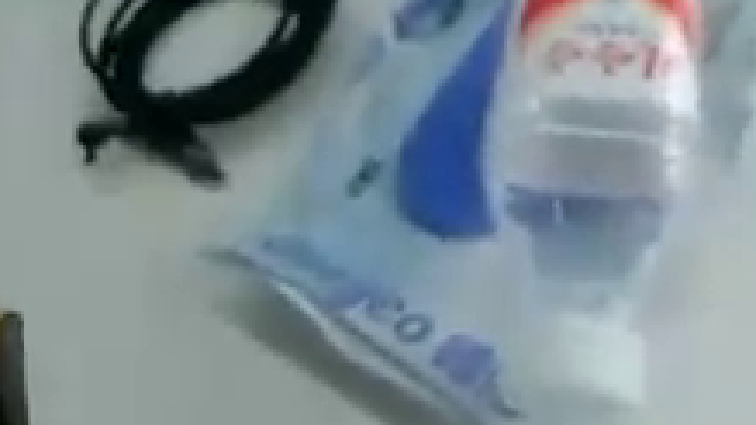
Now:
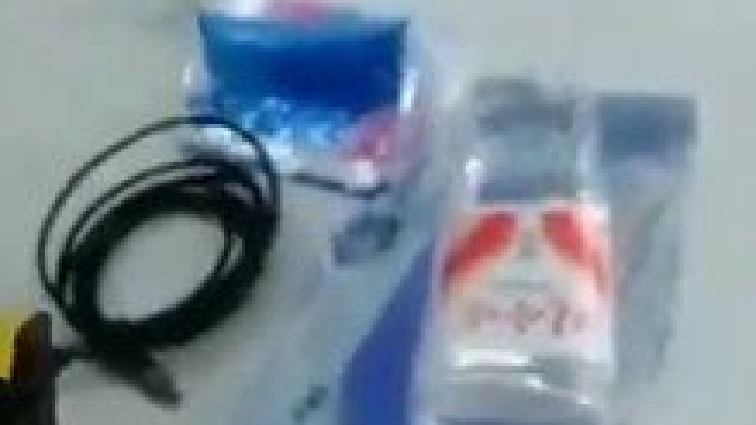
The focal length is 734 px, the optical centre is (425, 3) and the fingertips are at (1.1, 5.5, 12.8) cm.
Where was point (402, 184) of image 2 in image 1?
out of view
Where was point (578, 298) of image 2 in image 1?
[666, 44]
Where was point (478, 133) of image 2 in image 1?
out of view
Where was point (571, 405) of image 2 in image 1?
[654, 159]
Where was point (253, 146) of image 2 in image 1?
out of view
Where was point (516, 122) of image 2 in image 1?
out of view
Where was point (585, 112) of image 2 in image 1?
out of view
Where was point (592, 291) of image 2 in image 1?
[679, 41]
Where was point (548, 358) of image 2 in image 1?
[635, 104]
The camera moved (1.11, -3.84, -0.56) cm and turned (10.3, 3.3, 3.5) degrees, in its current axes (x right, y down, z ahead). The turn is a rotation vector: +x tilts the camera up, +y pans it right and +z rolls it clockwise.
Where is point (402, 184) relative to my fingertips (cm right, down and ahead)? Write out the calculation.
In image 1: out of view, so can't triangulate
Depth ≈ 29.2 cm
Right of the camera ≈ -1.0 cm
Down from the camera ≈ 7.4 cm
Offset = (right, down, depth) - fingertips = (-1.0, 7.4, 29.2) - (1.1, 5.5, 12.8) = (-2.1, 1.9, 16.4) cm
Would closing now pinch that exact spot? no
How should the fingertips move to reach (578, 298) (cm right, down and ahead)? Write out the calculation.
In image 1: (666, 44)
Lens distortion: too large to triangulate
Depth ≈ 17.5 cm
Right of the camera ≈ 3.9 cm
Down from the camera ≈ 7.6 cm
Offset = (right, down, depth) - fingertips = (3.9, 7.6, 17.5) - (1.1, 5.5, 12.8) = (2.8, 2.1, 4.7) cm
Would closing now pinch that exact spot? no
